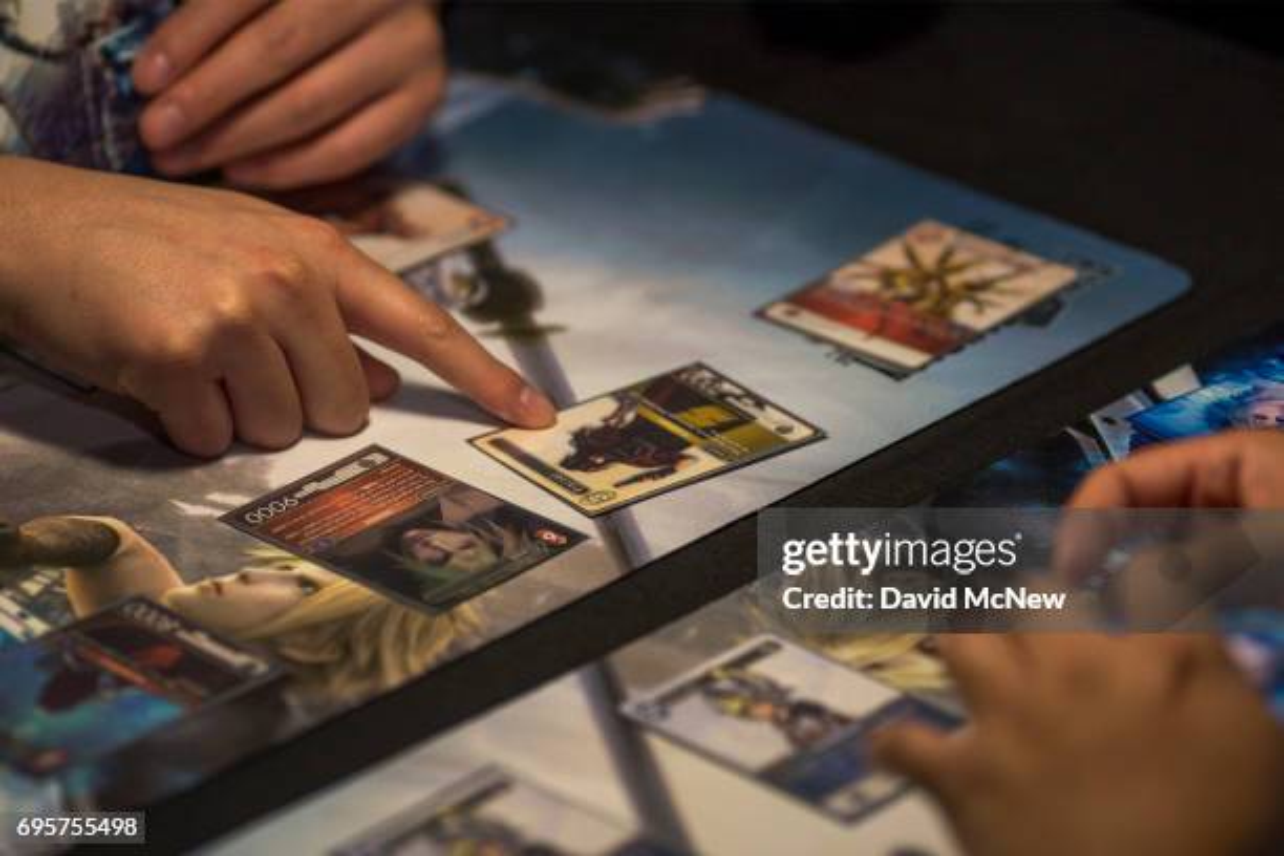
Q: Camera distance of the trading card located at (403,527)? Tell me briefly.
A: The trading card located at (403,527) sits about 81.6 centimetres away.
